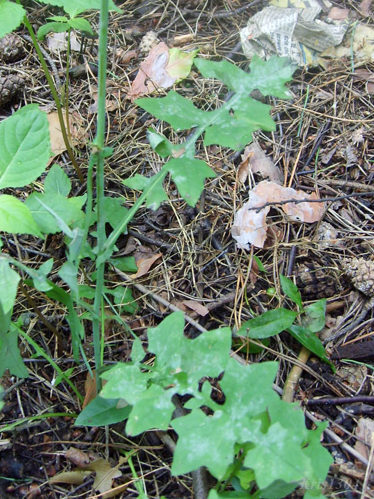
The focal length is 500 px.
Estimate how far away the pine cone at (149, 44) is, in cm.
58.6
